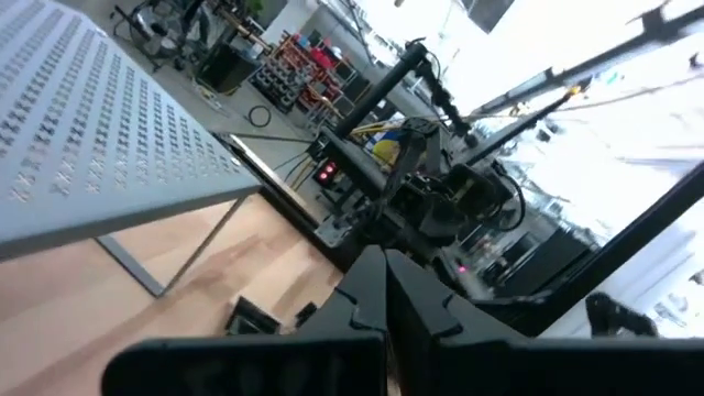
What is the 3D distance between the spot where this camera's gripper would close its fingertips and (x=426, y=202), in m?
0.409

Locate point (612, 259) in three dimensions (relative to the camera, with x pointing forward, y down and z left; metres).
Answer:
(0.653, 0.107, -0.476)

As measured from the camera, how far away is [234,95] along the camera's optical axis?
499.1 centimetres

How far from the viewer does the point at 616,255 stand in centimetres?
65.1

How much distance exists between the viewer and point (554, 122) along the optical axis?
415.8cm

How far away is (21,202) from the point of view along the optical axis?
0.130 metres

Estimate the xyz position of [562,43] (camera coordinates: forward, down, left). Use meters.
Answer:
(3.026, -1.356, -1.780)

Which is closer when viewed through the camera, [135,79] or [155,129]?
[155,129]

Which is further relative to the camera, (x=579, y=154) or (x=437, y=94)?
(x=579, y=154)

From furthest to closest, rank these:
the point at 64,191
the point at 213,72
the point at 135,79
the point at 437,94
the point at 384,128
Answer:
1. the point at 213,72
2. the point at 384,128
3. the point at 437,94
4. the point at 135,79
5. the point at 64,191

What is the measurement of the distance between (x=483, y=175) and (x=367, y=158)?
77.7 cm

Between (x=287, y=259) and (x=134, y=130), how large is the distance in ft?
1.320

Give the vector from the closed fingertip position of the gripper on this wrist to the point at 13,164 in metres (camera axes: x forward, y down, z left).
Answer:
(0.032, -0.034, 0.147)

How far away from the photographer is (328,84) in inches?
182.57

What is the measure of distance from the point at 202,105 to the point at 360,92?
1887 mm

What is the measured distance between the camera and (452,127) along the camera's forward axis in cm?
128.7

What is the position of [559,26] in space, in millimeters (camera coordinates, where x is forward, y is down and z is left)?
(2926, -1449, -1694)

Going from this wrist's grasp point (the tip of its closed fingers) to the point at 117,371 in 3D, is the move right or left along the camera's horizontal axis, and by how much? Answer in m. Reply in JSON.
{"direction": "left", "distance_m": 0.034}

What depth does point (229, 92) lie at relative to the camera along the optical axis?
473.8 centimetres

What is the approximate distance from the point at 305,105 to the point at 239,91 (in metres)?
1.084

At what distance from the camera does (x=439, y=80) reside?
1193 mm

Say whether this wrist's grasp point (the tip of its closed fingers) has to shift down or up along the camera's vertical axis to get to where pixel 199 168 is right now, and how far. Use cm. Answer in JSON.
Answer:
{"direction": "up", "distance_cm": 4.3}

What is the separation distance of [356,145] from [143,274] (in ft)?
3.382

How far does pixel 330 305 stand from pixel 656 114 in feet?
13.379

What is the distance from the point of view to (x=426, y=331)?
6.4 centimetres

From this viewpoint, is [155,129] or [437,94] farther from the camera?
[437,94]

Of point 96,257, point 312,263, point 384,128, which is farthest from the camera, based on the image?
point 384,128
